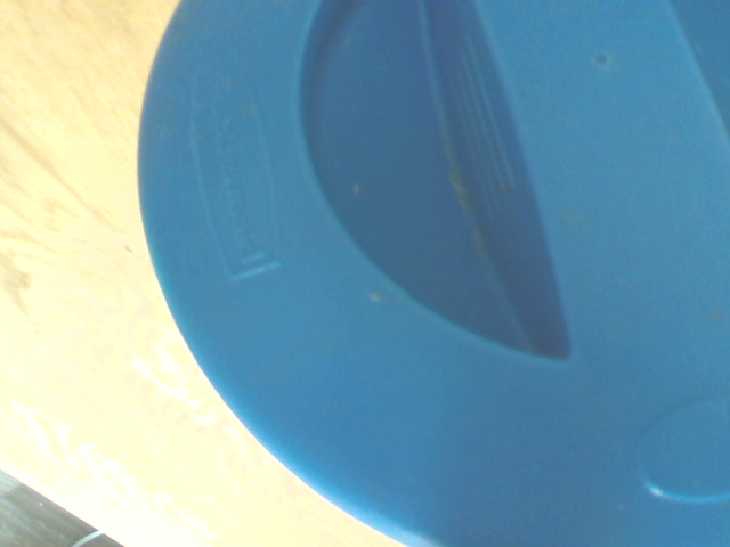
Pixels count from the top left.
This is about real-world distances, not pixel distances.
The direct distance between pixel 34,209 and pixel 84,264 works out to 42 millimetres.
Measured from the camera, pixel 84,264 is 382 millimetres away.
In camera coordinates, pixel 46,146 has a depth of 336 millimetres.
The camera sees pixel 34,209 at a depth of 356 millimetres.
